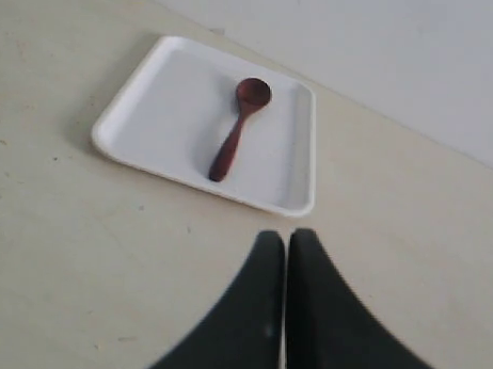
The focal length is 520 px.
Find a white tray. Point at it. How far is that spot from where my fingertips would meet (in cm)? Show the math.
Where the fingertips would meet: pixel (288, 266), depth ≈ 12.0 cm
White tray: pixel (163, 127), depth ≈ 48.1 cm
Forward = object depth − fingertip depth = 48.1 − 12.0 = 36.1 cm
Right of the fingertips ≈ -11.6 cm
Down from the fingertips ≈ -3.2 cm
Distance = √(forward² + right² + down²) = √(36.1² + (-11.6)² + (-3.2)²) = 38.1 cm
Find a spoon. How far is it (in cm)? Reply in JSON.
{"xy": [254, 93], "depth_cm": 57.4}
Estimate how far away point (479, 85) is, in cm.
64.0
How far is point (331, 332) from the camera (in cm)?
7.7
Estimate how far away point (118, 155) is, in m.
0.42
